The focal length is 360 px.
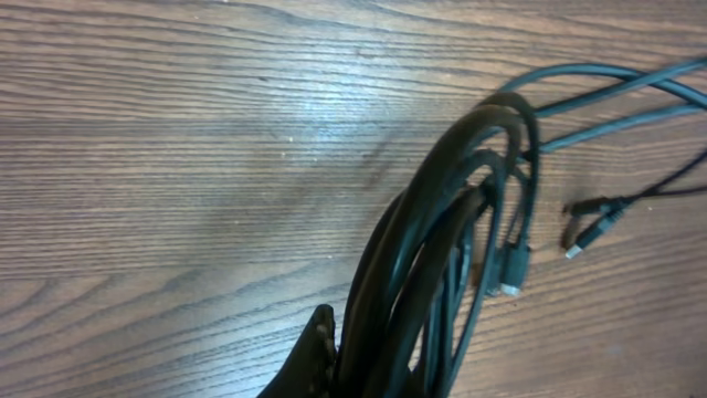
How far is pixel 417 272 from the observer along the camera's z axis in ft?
0.26

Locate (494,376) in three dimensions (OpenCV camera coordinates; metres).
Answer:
(0.108, 0.137, 0.276)

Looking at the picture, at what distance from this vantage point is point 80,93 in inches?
7.87

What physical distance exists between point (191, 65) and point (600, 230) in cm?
30.7

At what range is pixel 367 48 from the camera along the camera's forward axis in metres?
0.23

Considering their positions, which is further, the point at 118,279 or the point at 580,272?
the point at 580,272

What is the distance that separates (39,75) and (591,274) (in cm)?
39.2

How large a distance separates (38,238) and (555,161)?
1.112 feet

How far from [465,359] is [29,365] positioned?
0.931ft

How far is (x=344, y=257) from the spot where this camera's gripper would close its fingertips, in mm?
146

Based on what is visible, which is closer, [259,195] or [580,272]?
[259,195]

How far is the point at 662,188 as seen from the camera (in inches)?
11.23

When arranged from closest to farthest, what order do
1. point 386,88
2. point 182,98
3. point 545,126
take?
point 182,98
point 386,88
point 545,126

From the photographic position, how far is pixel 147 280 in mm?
219

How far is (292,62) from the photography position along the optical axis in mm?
220

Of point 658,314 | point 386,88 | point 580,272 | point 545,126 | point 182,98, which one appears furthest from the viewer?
point 658,314

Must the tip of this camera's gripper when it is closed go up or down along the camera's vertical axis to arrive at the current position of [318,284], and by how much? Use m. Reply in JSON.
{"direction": "down", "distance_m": 0.023}

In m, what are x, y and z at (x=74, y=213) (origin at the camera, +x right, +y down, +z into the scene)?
(-0.163, 0.008, 0.207)

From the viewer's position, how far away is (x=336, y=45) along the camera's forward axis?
8.80 inches

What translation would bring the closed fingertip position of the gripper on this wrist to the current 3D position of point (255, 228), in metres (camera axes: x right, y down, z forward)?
(-0.062, -0.016, 0.132)

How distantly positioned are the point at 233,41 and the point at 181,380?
0.707ft

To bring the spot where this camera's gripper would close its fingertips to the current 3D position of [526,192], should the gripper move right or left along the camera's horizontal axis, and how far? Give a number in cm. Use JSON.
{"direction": "right", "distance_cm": 12.4}

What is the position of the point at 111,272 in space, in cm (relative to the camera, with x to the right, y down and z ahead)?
(-14.7, 4.4, 21.4)

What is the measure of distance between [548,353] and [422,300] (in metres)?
0.27

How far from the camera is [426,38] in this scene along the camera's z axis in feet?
0.77

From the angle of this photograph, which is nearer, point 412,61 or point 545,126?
point 412,61

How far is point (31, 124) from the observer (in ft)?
0.65
